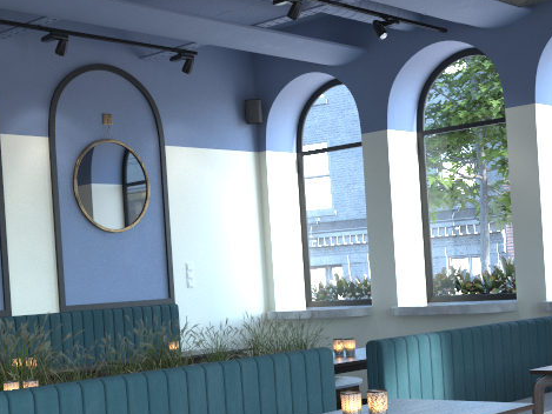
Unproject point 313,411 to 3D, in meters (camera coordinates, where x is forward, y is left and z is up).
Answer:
(5.12, -0.19, -1.01)

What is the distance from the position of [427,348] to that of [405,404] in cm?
158

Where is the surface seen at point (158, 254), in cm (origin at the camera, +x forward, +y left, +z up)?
(1002, 112, -46)

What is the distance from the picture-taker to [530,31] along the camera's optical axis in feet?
29.2

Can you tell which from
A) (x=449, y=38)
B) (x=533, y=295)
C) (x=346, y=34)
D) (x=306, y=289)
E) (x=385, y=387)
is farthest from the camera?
(x=306, y=289)

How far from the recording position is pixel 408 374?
5710 millimetres

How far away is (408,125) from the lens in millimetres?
10207

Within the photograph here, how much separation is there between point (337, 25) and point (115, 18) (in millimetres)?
2892

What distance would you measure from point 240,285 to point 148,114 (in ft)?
6.53

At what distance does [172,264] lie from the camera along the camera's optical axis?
10100 millimetres

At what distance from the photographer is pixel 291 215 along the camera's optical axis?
11264mm

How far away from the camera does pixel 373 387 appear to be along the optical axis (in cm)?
560

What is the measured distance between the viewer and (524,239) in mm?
8906

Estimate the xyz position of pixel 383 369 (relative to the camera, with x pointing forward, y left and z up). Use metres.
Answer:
(5.56, -0.58, -0.88)

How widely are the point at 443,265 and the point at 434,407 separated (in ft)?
19.8

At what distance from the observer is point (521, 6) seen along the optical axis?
28.3 feet

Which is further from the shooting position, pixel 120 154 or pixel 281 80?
pixel 281 80

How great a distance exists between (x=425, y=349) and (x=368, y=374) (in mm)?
415

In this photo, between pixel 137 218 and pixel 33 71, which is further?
pixel 137 218

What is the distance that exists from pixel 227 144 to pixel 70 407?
6.88 m

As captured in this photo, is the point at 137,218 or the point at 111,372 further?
the point at 137,218

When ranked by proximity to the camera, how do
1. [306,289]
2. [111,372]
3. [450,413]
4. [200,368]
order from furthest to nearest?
[306,289] > [111,372] > [200,368] > [450,413]

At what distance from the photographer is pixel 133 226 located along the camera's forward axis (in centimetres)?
981
